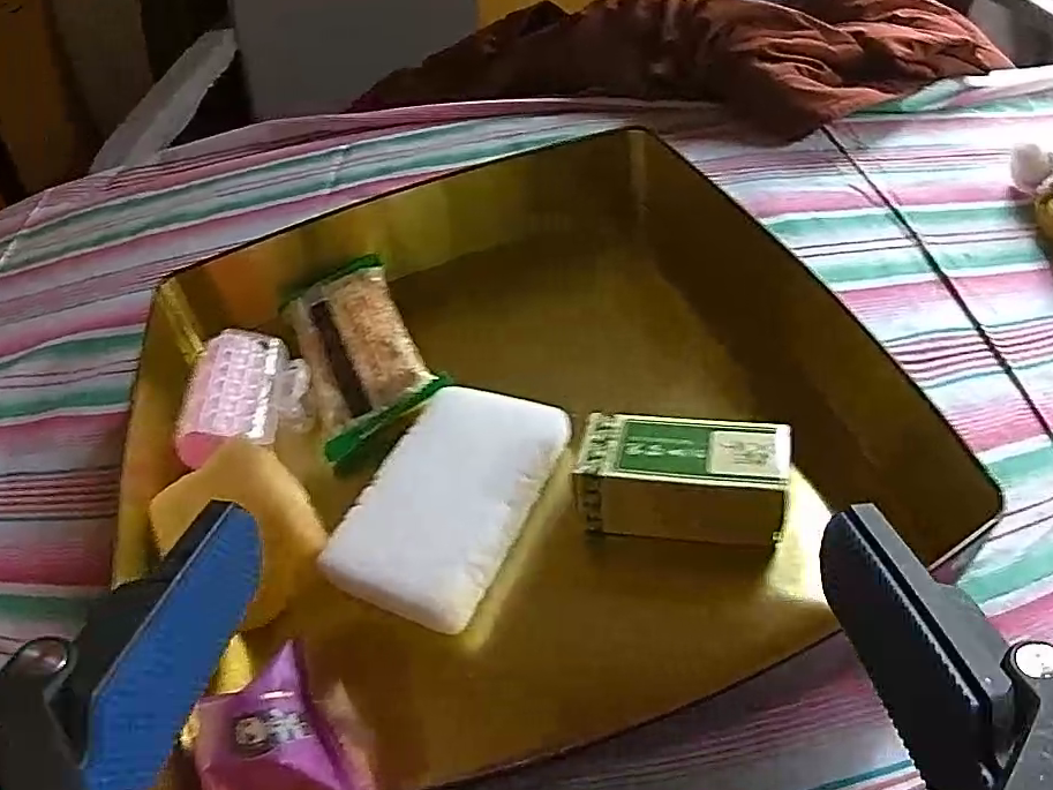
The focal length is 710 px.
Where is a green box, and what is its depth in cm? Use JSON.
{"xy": [687, 478], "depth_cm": 22.1}
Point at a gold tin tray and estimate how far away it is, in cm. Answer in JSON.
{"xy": [657, 303], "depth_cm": 34.5}
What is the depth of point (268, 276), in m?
0.36
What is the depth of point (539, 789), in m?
0.18
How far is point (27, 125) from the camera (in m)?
1.03
